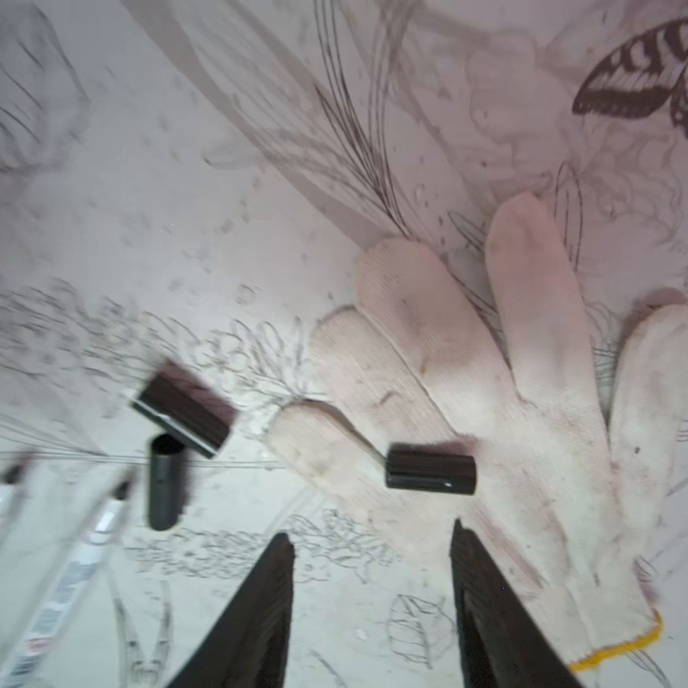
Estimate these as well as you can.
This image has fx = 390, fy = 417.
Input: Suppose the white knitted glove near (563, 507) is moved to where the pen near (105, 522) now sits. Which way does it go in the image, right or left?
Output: left
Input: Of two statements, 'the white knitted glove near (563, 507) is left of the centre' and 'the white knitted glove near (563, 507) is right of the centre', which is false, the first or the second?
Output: the first
